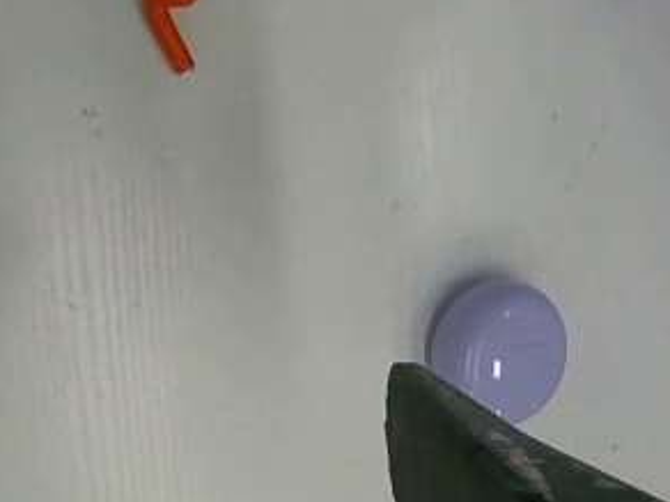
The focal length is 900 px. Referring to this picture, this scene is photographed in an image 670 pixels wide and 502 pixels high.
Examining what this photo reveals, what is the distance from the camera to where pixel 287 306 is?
277 millimetres

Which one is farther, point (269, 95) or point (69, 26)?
point (269, 95)

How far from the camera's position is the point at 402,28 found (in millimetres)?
286

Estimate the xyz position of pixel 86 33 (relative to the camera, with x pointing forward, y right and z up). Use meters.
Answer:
(0.234, -0.067, 0.059)

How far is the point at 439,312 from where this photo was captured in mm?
308

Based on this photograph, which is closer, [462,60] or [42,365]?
[42,365]

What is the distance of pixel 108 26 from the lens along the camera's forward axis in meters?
0.24

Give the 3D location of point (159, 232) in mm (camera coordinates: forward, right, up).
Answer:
(252, -50, 5)

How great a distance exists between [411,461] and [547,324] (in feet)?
0.61

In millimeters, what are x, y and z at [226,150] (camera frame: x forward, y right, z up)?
(260, -32, 29)

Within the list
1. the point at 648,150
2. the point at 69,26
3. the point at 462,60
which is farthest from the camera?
the point at 648,150

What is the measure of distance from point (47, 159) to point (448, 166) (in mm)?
133

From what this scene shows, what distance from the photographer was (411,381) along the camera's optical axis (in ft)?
0.45

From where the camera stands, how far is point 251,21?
259 mm

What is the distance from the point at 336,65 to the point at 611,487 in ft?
0.65

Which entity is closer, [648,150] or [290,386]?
[290,386]

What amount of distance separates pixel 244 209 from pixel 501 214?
0.10 meters

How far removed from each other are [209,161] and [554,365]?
0.447 feet

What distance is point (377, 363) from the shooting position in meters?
0.30

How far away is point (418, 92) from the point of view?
0.960 feet

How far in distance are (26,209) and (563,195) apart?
0.620 feet

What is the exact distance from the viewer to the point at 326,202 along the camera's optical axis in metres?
0.28

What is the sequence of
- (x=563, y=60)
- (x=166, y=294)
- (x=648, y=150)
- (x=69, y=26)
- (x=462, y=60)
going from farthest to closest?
(x=648, y=150) → (x=563, y=60) → (x=462, y=60) → (x=166, y=294) → (x=69, y=26)
